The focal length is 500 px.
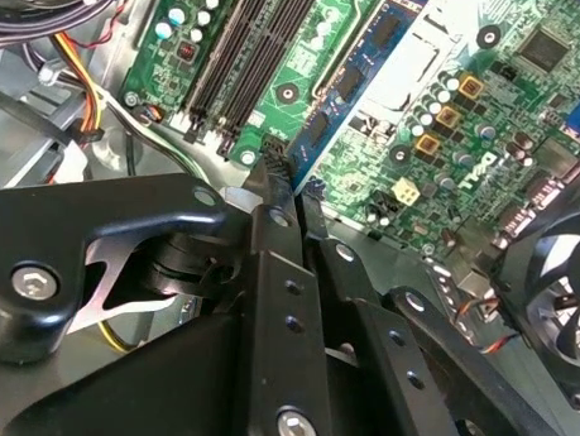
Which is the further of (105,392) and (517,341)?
(517,341)

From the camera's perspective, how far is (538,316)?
24.2 cm

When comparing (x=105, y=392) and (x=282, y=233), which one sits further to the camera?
(x=282, y=233)

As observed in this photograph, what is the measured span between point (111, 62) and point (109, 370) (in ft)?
0.76

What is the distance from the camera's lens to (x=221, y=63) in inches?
10.07

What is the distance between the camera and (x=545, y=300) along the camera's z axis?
245 mm

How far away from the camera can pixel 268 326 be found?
0.260 feet

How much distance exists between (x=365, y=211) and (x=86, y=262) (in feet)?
0.79

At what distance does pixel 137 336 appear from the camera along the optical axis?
0.921 feet

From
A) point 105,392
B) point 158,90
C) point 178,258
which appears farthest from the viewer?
point 158,90

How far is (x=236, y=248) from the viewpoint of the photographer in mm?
114

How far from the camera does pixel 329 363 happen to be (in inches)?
3.54

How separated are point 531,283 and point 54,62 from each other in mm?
256

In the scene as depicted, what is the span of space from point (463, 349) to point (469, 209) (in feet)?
0.72

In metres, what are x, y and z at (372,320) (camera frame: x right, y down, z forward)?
(0.015, 0.019, 0.097)

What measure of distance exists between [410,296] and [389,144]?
0.18m

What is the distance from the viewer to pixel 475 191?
1.017 feet

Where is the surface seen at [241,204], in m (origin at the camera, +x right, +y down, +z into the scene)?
(-0.013, -0.004, 0.133)

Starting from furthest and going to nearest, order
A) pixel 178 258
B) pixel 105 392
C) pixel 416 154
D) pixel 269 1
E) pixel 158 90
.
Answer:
pixel 416 154
pixel 158 90
pixel 269 1
pixel 178 258
pixel 105 392

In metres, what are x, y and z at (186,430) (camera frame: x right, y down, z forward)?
(-0.013, 0.027, 0.063)

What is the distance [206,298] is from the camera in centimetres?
11.0

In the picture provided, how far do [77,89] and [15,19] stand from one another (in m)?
0.07

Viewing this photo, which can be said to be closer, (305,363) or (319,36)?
(305,363)
